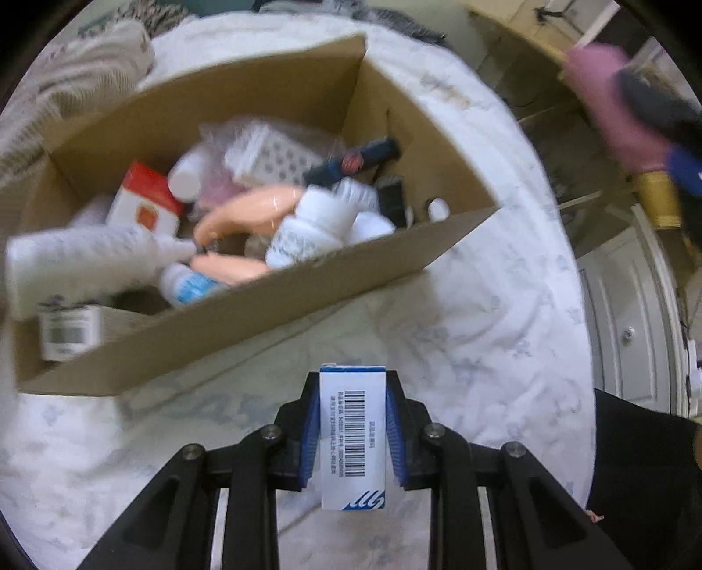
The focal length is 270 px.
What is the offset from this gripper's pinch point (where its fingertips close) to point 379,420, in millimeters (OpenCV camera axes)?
(11, 9, -29)

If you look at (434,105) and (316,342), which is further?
(434,105)

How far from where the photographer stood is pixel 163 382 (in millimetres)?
141

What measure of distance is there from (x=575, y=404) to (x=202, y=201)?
40.0cm

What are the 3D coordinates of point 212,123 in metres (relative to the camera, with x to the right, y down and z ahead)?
(-0.128, -0.169, 0.179)

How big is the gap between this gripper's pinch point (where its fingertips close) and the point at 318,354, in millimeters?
49

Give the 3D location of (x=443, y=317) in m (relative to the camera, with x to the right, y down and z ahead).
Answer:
(0.071, 0.007, 0.204)

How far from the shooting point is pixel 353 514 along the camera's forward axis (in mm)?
140

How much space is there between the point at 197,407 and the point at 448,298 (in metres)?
0.20

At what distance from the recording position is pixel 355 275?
145 millimetres

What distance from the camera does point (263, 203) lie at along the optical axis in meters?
0.14

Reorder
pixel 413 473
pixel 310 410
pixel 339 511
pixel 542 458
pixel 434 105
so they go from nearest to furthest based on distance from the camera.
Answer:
pixel 413 473 < pixel 310 410 < pixel 339 511 < pixel 542 458 < pixel 434 105

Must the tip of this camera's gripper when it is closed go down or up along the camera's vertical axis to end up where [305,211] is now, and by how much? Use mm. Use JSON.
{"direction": "up", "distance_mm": 85}

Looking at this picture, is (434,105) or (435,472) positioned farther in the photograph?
(434,105)

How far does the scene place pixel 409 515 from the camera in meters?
0.14

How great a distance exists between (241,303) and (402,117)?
0.590 ft

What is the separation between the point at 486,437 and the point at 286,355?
164mm

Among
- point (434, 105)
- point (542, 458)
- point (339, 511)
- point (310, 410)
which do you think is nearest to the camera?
point (310, 410)

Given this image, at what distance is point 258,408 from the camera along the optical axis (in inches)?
6.02

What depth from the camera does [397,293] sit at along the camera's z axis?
0.20 meters

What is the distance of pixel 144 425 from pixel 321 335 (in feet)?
0.46

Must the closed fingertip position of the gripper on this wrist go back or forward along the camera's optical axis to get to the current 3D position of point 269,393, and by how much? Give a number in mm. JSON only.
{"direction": "forward", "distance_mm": 27}

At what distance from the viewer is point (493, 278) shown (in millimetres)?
228

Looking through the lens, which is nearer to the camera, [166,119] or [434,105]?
[166,119]

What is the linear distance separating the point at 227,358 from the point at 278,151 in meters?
0.15

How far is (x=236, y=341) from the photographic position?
159 millimetres

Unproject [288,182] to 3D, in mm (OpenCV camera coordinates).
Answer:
(-45, -91, 175)
